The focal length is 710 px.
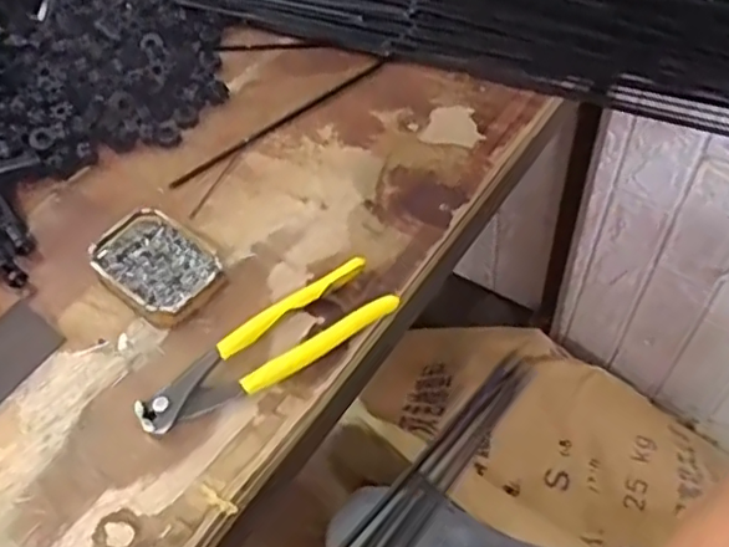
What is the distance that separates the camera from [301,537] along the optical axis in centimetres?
102.8

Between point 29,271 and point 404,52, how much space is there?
0.335 metres

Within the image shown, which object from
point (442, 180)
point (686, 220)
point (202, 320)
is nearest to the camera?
point (202, 320)

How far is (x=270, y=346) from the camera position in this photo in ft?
1.443

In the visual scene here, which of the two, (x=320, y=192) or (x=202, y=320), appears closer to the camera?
(x=202, y=320)

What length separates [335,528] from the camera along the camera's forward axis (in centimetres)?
61.3

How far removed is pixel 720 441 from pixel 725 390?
0.110 m

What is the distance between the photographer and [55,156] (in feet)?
1.746

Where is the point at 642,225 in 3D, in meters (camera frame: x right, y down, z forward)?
(0.333, -0.057, 0.847)

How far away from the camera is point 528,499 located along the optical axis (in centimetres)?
93.0

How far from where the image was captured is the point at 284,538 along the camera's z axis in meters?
1.021

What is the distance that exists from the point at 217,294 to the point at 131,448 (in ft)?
0.372

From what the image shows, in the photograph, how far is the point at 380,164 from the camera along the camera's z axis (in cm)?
52.7

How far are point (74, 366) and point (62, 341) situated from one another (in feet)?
0.076

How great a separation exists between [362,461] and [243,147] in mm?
433

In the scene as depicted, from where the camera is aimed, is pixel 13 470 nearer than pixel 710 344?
Yes

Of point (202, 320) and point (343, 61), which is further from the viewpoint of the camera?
point (343, 61)

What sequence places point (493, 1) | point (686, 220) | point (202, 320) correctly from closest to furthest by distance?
1. point (202, 320)
2. point (493, 1)
3. point (686, 220)

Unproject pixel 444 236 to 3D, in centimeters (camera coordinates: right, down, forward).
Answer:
(5.5, -2.5, 48.2)

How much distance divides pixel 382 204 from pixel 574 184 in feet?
1.431

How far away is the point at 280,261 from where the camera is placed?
19.05 inches

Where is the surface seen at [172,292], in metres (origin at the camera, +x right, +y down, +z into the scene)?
(-0.125, 0.013, 0.462)

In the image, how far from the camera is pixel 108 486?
1.304ft
